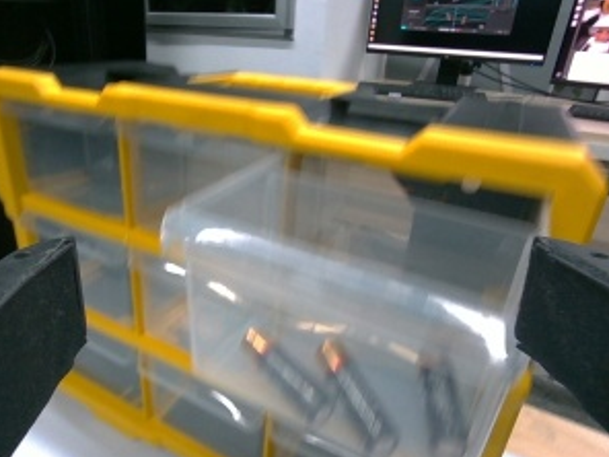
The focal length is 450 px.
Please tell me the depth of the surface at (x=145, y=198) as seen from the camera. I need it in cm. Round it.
Estimated at 30cm.
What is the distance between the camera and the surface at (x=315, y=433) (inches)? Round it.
About 7in.
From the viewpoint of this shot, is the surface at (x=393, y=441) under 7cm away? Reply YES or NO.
NO
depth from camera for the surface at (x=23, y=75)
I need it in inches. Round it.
12in, roughly.
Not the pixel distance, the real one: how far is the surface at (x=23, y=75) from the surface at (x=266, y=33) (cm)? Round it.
That's roughly 132cm.
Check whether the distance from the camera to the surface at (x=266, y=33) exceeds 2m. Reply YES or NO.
NO
